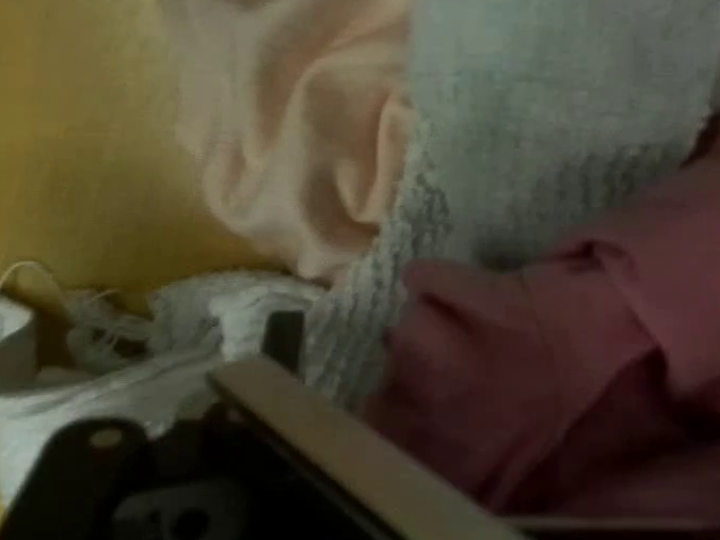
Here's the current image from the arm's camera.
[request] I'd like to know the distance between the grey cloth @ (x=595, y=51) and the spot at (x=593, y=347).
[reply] 52 millimeters.
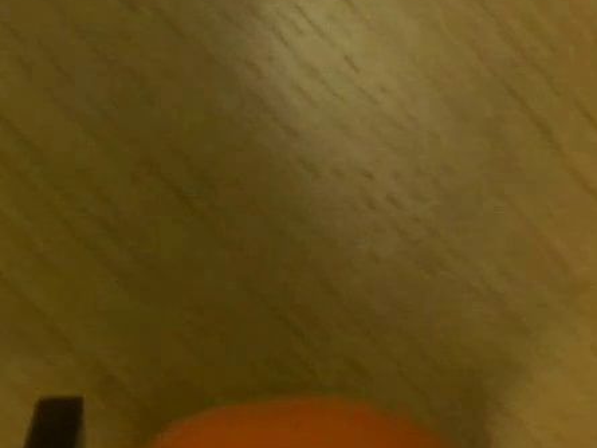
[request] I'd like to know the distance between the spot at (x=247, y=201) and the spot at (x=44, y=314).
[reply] 41 millimeters.
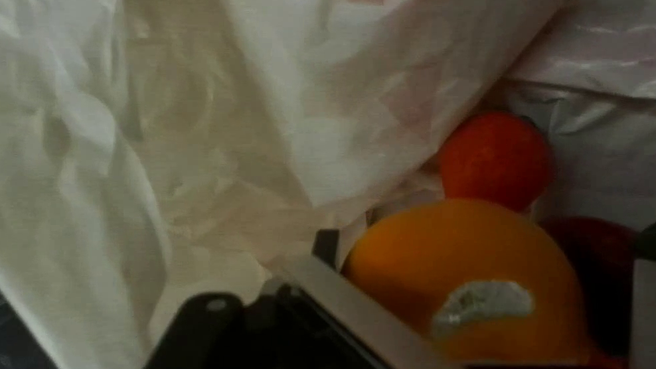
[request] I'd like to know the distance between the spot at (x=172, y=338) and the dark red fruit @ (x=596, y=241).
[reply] 125 millimeters.
